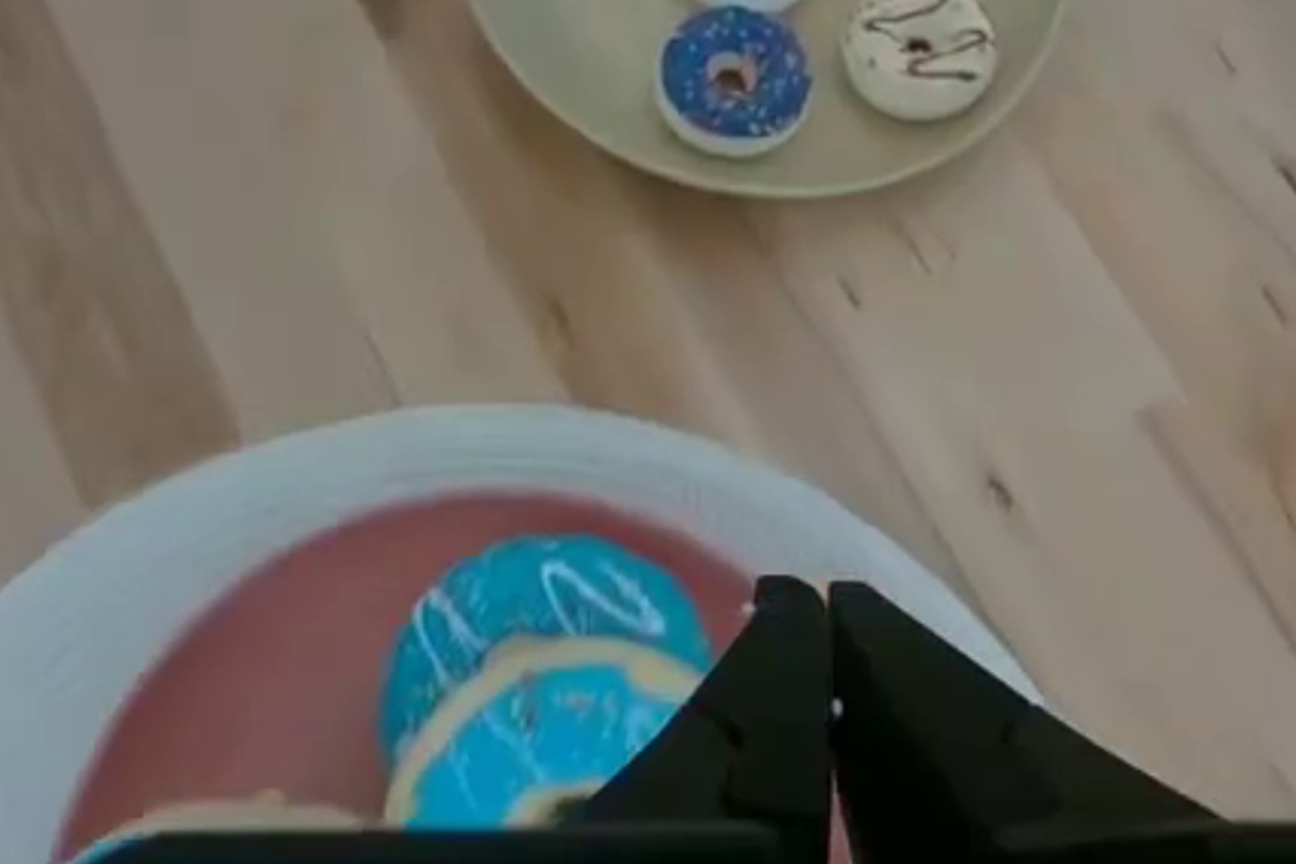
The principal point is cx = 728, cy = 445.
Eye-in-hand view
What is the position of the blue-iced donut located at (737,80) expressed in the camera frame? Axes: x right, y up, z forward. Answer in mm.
[3, 115, 307]
